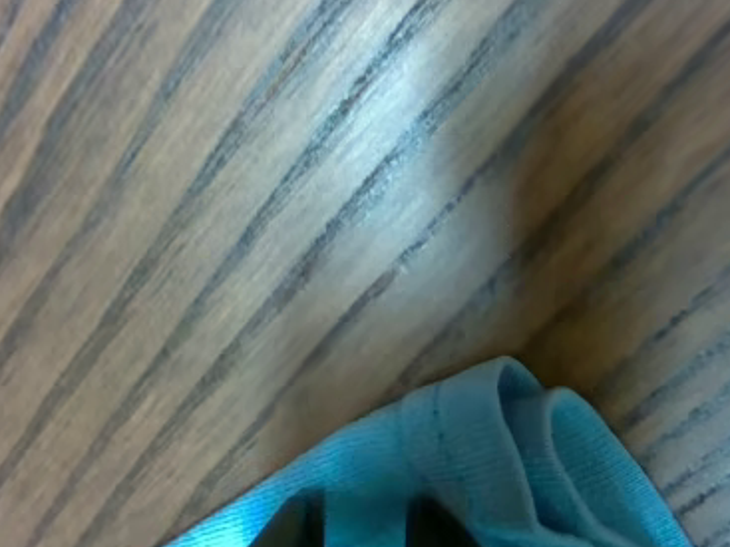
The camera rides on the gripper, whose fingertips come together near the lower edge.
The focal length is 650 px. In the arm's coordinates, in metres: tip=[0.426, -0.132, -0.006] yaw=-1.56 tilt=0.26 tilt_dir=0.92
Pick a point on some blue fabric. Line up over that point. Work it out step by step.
Blue fabric: pixel (486, 440)
Going straight down, the gripper lands at: (363, 529)
Error right in the picture ≈ 0.017 m
Error up in the picture ≈ 0.017 m
Picture right, in the arm's axes = (cos(yaw), sin(yaw)) = (cos(-1.56), sin(-1.56)) = (0.011, -1.000)
Picture up, in the arm's axes = (-sin(yaw), cos(yaw)) = (1.000, 0.011)
Move = error right · picture right + error up · picture up = 0.017 · (0.011, -1.000) + 0.017 · (1.000, 0.011) = (0.017, -0.017) m
Target = tip + move = (0.426, -0.132) + (0.017, -0.017) = (0.443, -0.149) m
Distance to move = √(0.017² + (-0.017)²) = 0.024 m
Lined up to begin with (within 0.02 m)? 0.024 ≥ 0.02, so no
